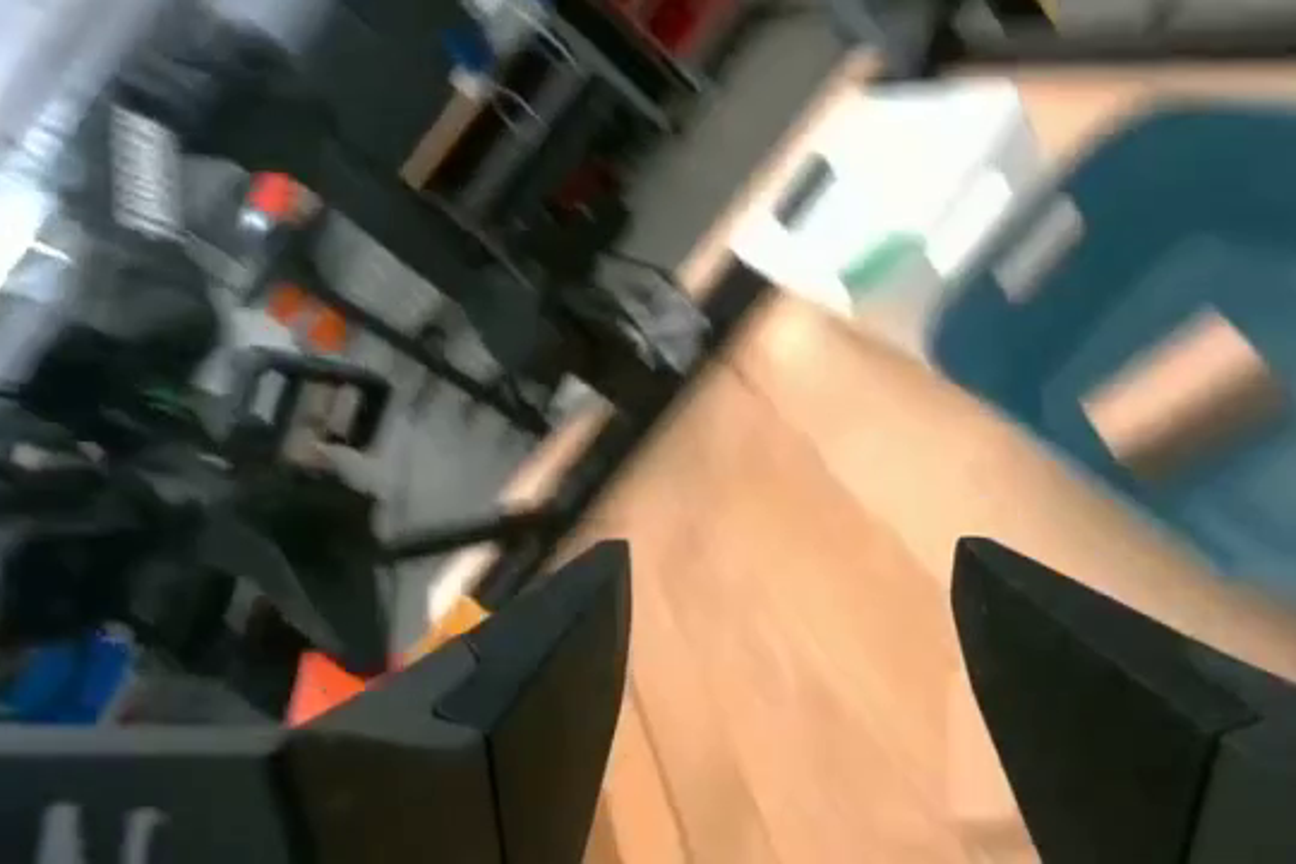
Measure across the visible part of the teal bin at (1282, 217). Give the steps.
True size ~ 17.3 cm
Edges: (1204, 106), (1204, 555)
Apparent size = 555 - 106 = 449 px
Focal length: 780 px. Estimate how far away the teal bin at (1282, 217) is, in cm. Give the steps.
Depth = focal length * true size / apparent size = 780 * 17.3 / 449 = 30.1 cm
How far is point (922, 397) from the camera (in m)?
0.436
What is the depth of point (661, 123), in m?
3.583
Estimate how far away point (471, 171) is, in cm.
326.0
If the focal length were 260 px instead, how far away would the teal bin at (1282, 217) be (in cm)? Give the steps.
Depth = focal length * true size / apparent size = 260 * 17.3 / 449 = 10.0 cm
